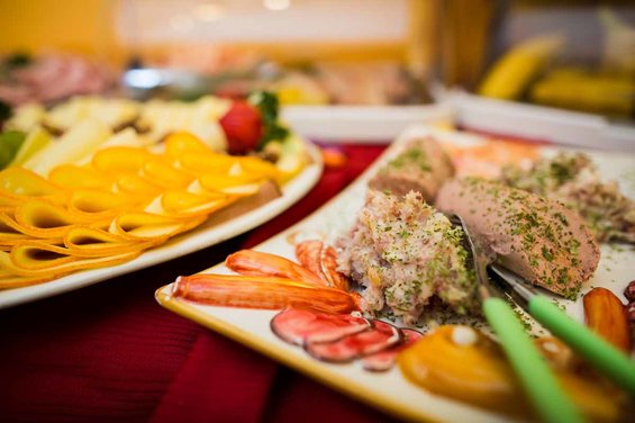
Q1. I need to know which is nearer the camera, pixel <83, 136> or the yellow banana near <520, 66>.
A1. It looks like pixel <83, 136> is nearer.

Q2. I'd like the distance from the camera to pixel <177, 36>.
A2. 0.96 meters or so.

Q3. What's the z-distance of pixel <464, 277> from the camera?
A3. Somewhere near 0.29 meters.

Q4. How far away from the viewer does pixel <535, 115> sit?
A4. 0.65 meters or so.

